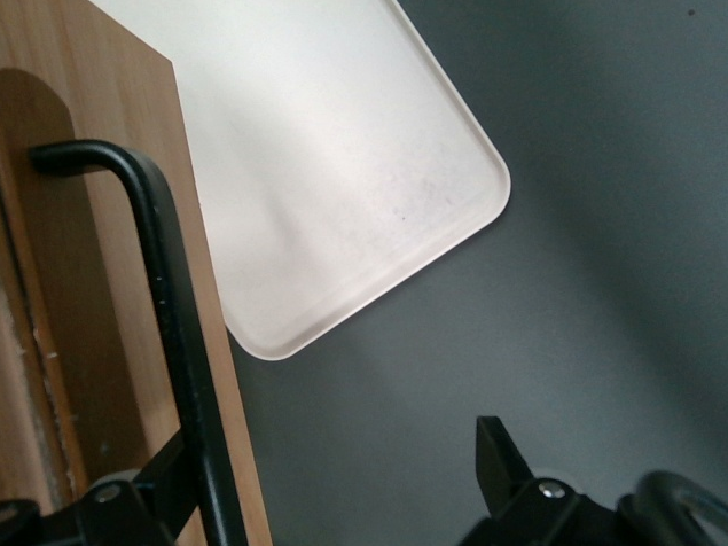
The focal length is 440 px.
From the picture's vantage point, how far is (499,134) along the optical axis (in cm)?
35.1

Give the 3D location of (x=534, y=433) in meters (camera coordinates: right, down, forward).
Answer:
(0.149, 0.140, 0.383)

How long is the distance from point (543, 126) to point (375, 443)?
306 millimetres

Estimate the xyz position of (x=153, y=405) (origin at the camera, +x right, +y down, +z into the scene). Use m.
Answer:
(-0.079, 0.049, 0.165)

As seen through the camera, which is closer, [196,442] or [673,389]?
[196,442]

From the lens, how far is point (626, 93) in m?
0.34

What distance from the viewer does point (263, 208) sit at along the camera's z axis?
37.8cm

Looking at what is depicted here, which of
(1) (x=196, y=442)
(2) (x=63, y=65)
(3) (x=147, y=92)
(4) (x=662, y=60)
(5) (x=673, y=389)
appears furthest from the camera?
(5) (x=673, y=389)

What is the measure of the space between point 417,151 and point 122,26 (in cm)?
22.7

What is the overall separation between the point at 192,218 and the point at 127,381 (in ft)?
0.29

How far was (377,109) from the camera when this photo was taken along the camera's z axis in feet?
1.17

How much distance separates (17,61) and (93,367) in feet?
0.31

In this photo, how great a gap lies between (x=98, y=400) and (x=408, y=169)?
11.17 inches

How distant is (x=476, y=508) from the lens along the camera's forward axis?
39.8 centimetres

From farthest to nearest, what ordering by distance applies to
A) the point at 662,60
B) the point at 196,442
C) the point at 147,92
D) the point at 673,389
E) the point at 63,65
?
the point at 673,389 → the point at 662,60 → the point at 147,92 → the point at 63,65 → the point at 196,442

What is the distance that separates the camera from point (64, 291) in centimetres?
13.0

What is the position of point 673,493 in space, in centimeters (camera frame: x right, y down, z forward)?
(23.9, 17.0, 33.5)

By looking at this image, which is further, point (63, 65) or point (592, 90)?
point (592, 90)

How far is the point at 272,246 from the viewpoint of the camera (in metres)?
0.38

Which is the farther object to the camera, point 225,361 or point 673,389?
point 673,389

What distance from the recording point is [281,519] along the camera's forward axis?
419 millimetres

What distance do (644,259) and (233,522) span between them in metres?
0.36

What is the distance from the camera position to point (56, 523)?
9.7cm
